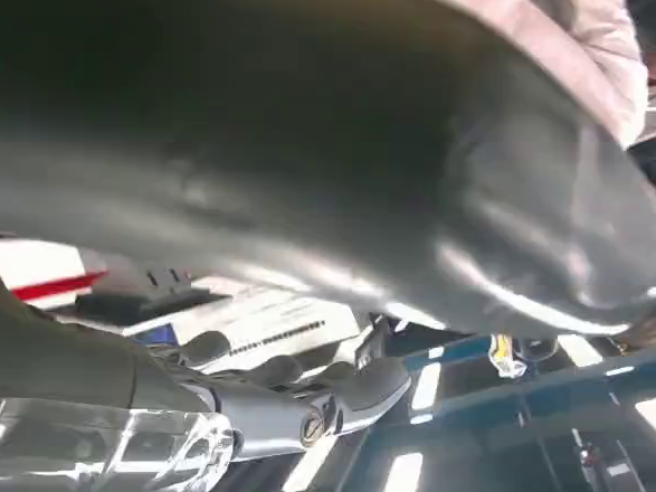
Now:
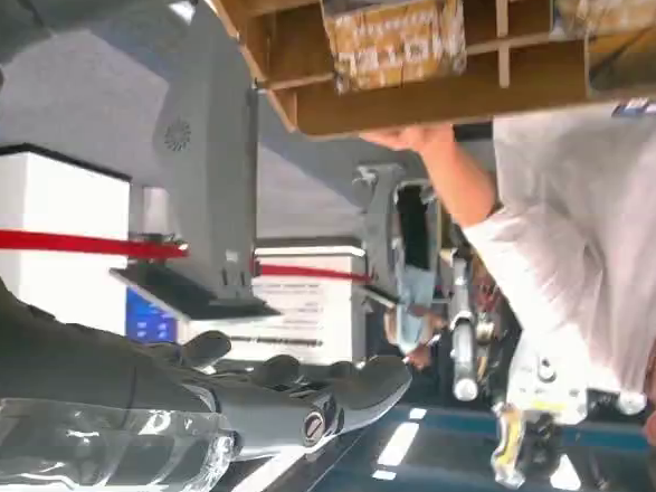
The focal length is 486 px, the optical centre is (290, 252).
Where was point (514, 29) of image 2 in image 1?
out of view
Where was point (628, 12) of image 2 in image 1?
out of view
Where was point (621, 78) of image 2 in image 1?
out of view
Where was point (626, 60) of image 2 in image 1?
out of view
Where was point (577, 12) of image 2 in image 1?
out of view
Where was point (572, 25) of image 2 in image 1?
out of view
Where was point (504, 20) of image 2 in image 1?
out of view
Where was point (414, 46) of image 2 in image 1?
out of view
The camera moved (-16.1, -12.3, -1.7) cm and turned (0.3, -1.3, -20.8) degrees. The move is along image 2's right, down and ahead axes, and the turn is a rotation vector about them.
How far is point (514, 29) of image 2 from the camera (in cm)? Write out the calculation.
Same point in image 1: out of view, so can't triangulate
Depth by eye ≈ 18.0 cm
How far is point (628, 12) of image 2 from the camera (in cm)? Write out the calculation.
Same point in image 1: out of view, so can't triangulate
Depth by eye ≈ 15.3 cm
